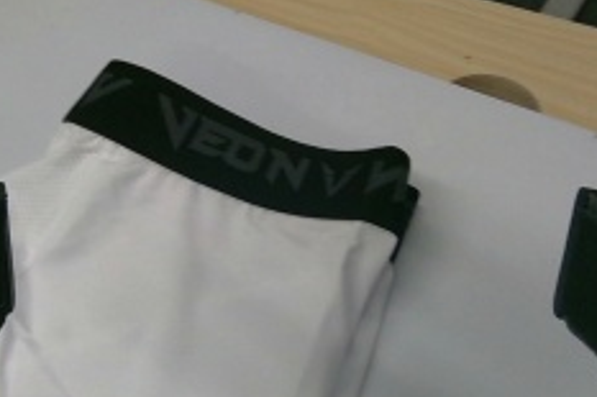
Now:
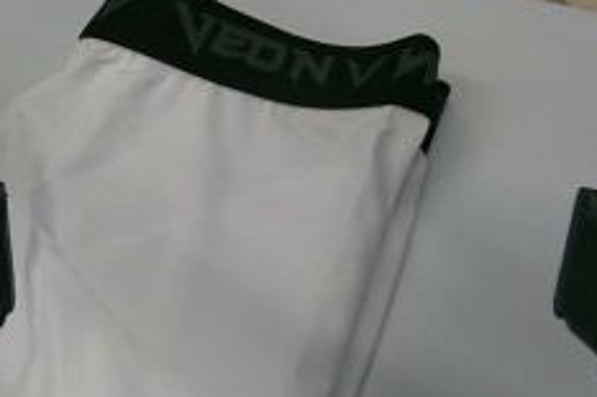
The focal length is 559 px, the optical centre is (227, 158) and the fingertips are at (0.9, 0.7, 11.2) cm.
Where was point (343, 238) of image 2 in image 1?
[311, 348]
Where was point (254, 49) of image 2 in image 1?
[233, 148]
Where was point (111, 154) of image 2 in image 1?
[90, 246]
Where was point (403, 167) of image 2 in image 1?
[370, 282]
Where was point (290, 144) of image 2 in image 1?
[264, 249]
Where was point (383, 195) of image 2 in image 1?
[349, 311]
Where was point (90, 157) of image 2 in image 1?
[69, 247]
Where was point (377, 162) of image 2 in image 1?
[346, 278]
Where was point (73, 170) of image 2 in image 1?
[51, 259]
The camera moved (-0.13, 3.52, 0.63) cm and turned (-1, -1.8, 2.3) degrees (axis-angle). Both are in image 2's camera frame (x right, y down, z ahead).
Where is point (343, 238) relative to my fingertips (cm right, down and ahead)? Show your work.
In image 1: (311, 348)
Lens distortion: small
Corrected for the turn = (311, 348) rotated by (1, 1.8, -2.3) degrees = (336, 334)
Shift in y = 334 - 238 = 96 px
Pixels from centre = 334 - 158 = 176 px
Depth = (focal length * move down - pixels from centre * move ahead) / shift = (559 * 3.52 - 176 * 0.63) / 96 = (1967.68 - 110.88) / 96 = 1856.8 / 96 = 19.3 cm
Right of the camera = (x - centre x) * depth / focal length = (343 - 227) * 19.3 / 559 = 4.0 cm
Down from the camera = (y - centre y) * depth / focal length = (238 - 158) * 19.3 / 559 = 2.8 cm
Offset = (right, down, depth) - fingertips = (4.0, 2.8, 19.3) - (0.9, 0.7, 11.2) = (3.1, 2.1, 8.1) cm
Is that point where the fingertips would close? no
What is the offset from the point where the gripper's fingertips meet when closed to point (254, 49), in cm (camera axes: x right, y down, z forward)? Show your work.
In image 1: (233, 148)
Lens distortion: small
Corrected for the turn = (233, 148) rotated by (1, 1.8, -2.3) degrees = (250, 138)
Shift in y = 138 - 49 = 89 px
Pixels from centre = 138 - 158 = -20 px
Depth = (focal length * move down - pixels from centre * move ahead) / shift = (559 * 3.52 - (-20) * 0.63) / 89 = (1967.68 - (-12.6)) / 89 = 1980.28 / 89 = 22.3 cm
Right of the camera = (x - centre x) * depth / focal length = (254 - 227) * 22.3 / 559 = 1.1 cm
Down from the camera = (y - centre y) * depth / focal length = (49 - 158) * 22.3 / 559 = -4.3 cm
Offset = (right, down, depth) - fingertips = (1.1, -4.3, 22.3) - (0.9, 0.7, 11.2) = (0.2, -5.0, 11.1) cm
Is that point where the fingertips would close? no
